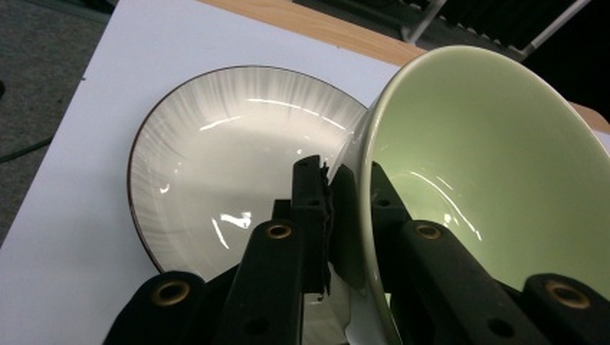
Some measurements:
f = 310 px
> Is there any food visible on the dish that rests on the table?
No, it is empty.
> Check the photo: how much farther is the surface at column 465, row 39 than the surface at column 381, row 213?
204.9 cm
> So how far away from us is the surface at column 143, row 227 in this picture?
13.5 cm
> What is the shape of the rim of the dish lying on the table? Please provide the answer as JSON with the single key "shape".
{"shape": "round"}
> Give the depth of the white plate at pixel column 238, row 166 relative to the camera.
19.6 cm
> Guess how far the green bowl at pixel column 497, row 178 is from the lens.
17.1 cm
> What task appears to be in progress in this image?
Moving a bowl with a gripper
